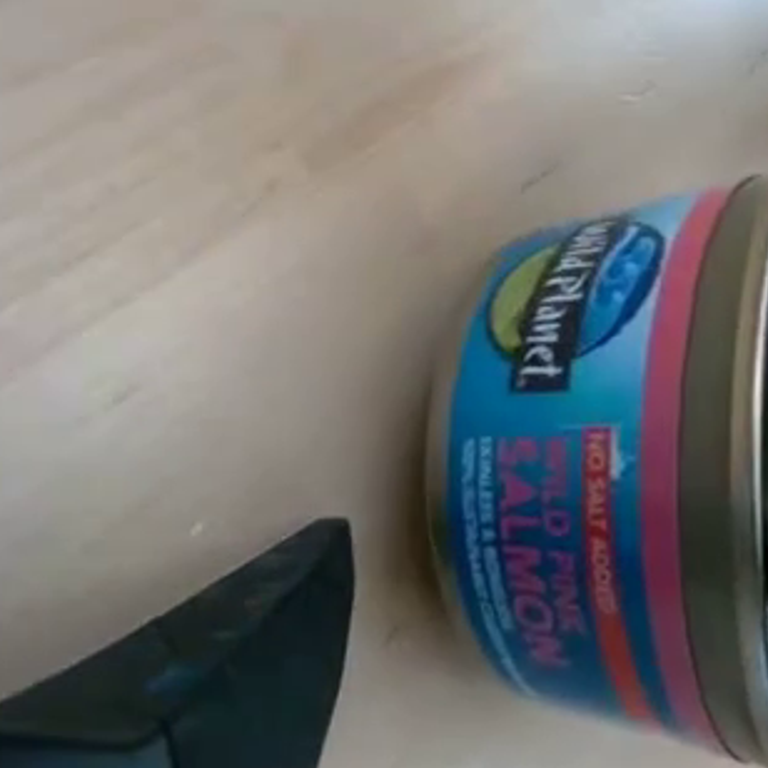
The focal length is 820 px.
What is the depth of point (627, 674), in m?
0.109
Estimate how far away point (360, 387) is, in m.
0.122
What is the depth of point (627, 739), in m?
0.177
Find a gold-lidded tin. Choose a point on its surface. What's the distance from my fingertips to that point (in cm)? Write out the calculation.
Where the fingertips would meet: pixel (564, 567), depth ≈ 10.9 cm
Gold-lidded tin: pixel (649, 400), depth ≈ 10.1 cm
Ahead = object depth − fingertip depth = 10.1 − 10.9 = -0.8 cm
Right of the fingertips ≈ 1.0 cm
Down from the fingertips ≈ -2.2 cm
Distance = √(ahead² + right² + down²) = √((-0.8)² + 1.0² + (-2.2)²) = 2.5 cm
